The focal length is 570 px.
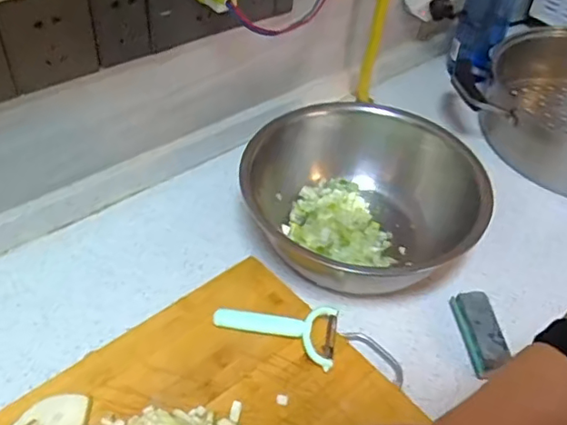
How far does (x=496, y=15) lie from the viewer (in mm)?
976

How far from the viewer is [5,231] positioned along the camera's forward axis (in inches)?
24.80

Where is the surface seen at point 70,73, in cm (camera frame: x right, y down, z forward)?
(-21.8, -14.2, 58.4)

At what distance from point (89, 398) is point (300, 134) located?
1.273 feet

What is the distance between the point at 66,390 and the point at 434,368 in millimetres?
353

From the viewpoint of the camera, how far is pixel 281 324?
56.7 centimetres

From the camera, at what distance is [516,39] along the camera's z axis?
0.913 meters

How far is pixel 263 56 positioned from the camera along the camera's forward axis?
763 millimetres

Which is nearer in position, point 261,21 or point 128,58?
point 128,58

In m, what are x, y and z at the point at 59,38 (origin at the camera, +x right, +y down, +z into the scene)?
(-0.217, -0.168, 0.554)

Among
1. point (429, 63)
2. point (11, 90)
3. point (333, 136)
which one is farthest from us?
point (429, 63)

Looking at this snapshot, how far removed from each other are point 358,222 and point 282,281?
4.72 inches

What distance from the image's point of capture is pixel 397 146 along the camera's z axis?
71.4cm

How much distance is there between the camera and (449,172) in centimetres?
69.8

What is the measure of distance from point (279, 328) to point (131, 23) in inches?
13.75

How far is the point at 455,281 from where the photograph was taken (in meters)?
0.657

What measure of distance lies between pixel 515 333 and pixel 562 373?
12.52 inches

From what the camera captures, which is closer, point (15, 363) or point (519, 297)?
point (15, 363)

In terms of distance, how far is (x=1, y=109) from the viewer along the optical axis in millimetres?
566

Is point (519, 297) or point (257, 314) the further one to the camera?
point (519, 297)

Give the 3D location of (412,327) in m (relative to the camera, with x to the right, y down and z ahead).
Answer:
(0.137, 0.122, 0.612)

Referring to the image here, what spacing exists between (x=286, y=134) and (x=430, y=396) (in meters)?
0.345

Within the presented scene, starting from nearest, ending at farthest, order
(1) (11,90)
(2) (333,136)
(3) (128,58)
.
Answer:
(1) (11,90) → (3) (128,58) → (2) (333,136)
